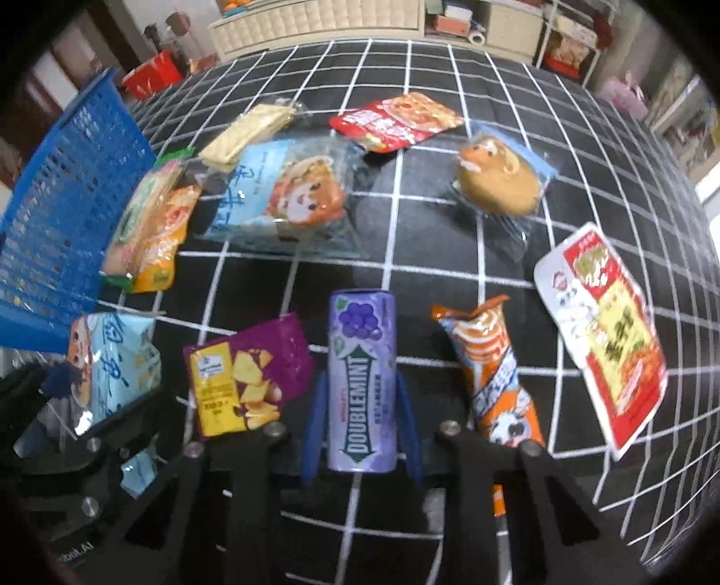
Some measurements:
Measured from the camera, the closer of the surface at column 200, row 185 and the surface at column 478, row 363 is the surface at column 478, row 363.
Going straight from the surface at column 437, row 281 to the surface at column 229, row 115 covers 259 mm.
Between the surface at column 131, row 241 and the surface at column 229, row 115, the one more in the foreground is the surface at column 131, row 241.
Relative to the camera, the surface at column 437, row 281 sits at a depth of 139 mm.
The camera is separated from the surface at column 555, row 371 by 119 mm.
